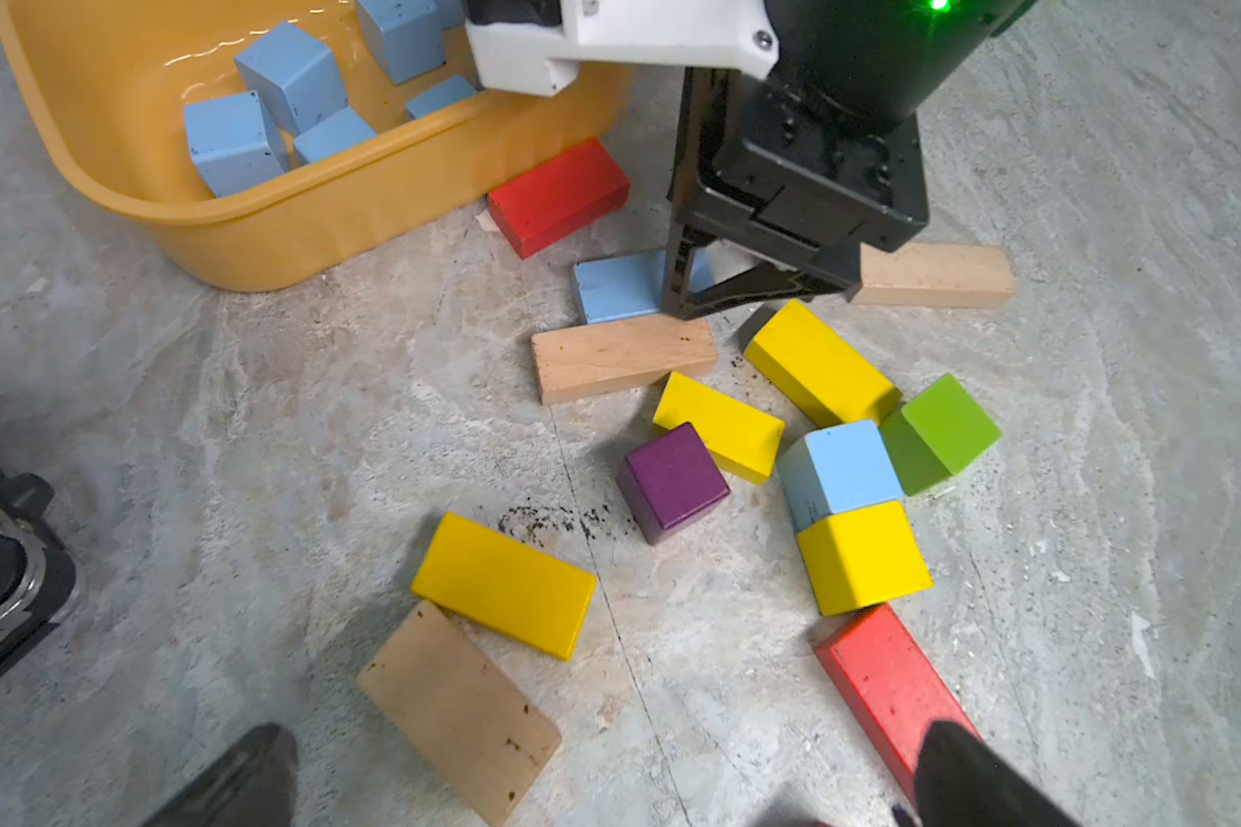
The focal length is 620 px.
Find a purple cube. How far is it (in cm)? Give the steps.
Location: (674, 484)
Edge pixels: (629, 506), (712, 457)
Apparent span = sqrt((712 - 629)^2 + (506 - 457)^2) = 96 px
Real span ≈ 3.4 cm
Distance from the camera = focal length * real span / apparent span = 620 * 3.4 / 96 = 22.0 cm
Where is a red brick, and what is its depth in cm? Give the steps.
Location: (575, 186)
Edge pixels: (500, 229), (618, 166)
Apparent span = sqrt((618 - 500)^2 + (229 - 166)^2) = 134 px
Real span ≈ 6.3 cm
Distance from the camera = focal length * real span / apparent span = 620 * 6.3 / 134 = 29.1 cm
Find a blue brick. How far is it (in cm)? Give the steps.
Location: (835, 468)
Edge pixels: (785, 489), (887, 454)
Apparent span = sqrt((887 - 785)^2 + (489 - 454)^2) = 108 px
Real span ≈ 4.0 cm
Distance from the camera = focal length * real span / apparent span = 620 * 4.0 / 108 = 23.0 cm
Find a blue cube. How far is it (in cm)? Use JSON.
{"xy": [236, 140], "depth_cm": 25.6}
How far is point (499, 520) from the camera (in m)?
0.242
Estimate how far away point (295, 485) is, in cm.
24.0
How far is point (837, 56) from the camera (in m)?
0.163
